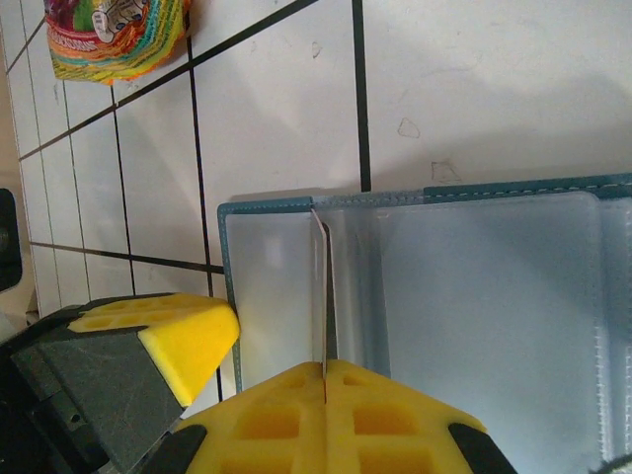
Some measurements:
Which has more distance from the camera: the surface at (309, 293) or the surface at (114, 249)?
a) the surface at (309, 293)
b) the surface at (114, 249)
b
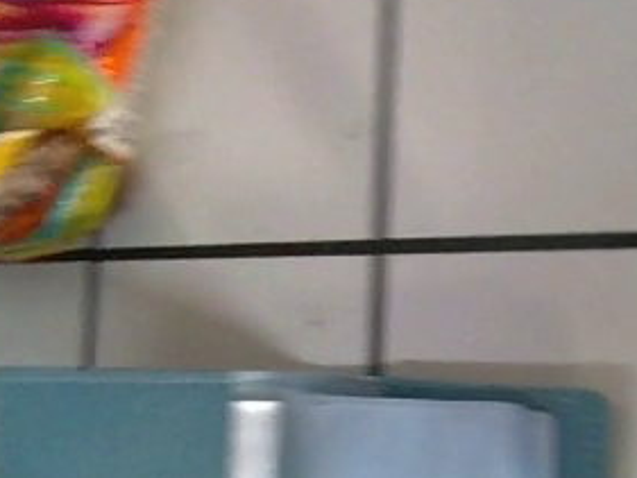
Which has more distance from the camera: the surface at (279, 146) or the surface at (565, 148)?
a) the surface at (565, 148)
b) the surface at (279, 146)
b
